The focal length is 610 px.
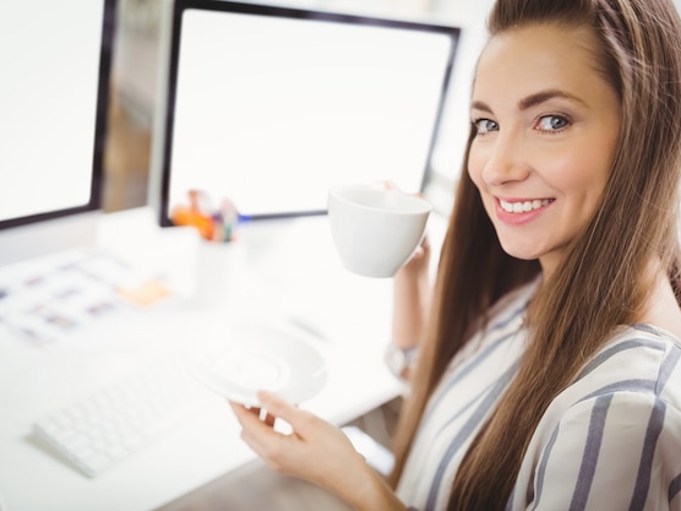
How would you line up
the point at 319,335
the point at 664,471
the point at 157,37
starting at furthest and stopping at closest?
1. the point at 157,37
2. the point at 319,335
3. the point at 664,471

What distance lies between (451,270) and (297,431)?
1.15ft

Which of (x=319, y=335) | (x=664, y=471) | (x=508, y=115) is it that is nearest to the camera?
(x=664, y=471)

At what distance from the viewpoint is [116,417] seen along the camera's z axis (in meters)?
0.69

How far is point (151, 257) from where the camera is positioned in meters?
1.09

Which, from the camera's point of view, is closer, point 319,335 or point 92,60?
point 92,60

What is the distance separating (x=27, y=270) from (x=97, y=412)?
1.30 ft

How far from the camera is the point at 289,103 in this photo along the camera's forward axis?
0.94 metres

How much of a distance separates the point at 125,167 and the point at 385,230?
2671 millimetres

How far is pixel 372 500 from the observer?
26.2 inches

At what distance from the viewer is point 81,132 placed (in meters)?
0.78

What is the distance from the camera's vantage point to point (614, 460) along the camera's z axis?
54cm

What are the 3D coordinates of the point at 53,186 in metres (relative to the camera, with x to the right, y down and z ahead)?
(-0.37, -0.09, 0.79)

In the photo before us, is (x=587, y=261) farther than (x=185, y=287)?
No

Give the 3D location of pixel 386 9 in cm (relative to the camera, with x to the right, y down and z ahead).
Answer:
(13, -68, 167)

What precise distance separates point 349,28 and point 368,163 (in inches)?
9.5

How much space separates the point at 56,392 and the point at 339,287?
1.81 ft

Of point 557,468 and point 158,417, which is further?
point 158,417

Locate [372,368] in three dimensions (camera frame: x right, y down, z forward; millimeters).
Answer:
(49, 169, 912)

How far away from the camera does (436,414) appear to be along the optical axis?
0.84 meters

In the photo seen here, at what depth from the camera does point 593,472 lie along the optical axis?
54cm

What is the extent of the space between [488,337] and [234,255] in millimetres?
420

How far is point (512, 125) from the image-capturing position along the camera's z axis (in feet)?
2.13
